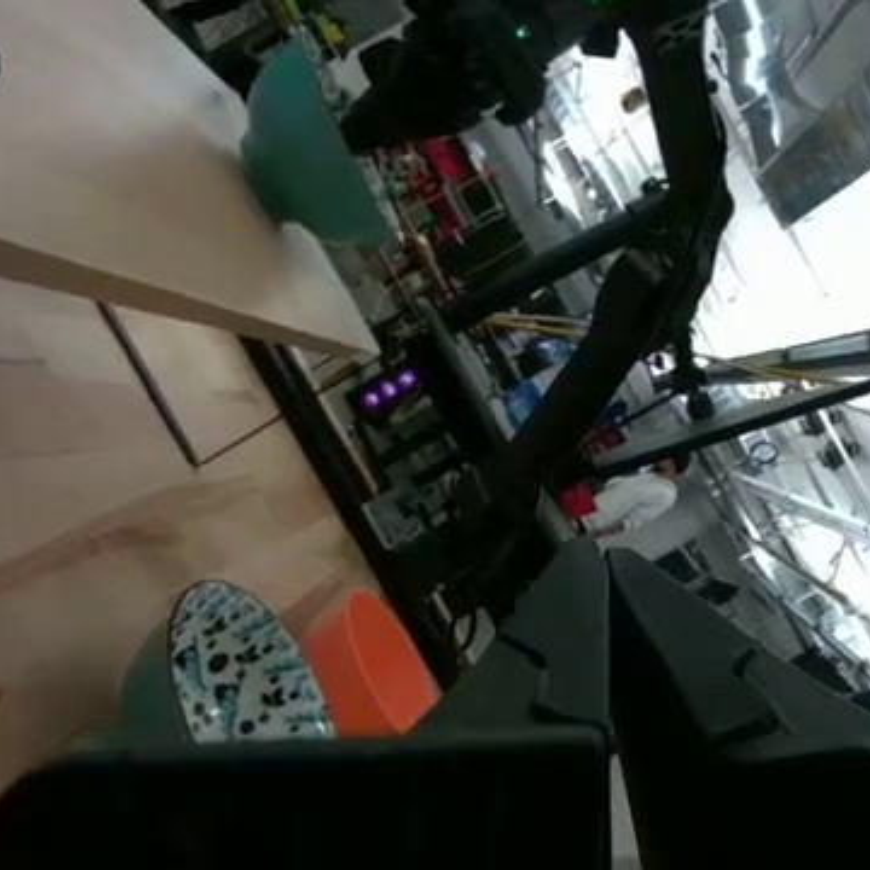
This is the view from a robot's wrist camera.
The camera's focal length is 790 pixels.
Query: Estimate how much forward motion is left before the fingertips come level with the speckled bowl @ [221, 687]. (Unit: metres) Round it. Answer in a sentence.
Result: The gripper's remaining advance to be level with the speckled bowl @ [221, 687] is 0.22 metres.
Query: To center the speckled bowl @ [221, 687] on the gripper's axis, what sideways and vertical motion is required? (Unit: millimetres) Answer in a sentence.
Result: To center the speckled bowl @ [221, 687] on the tool axis, the gripper moves 169 millimetres to the left and 189 millimetres down.
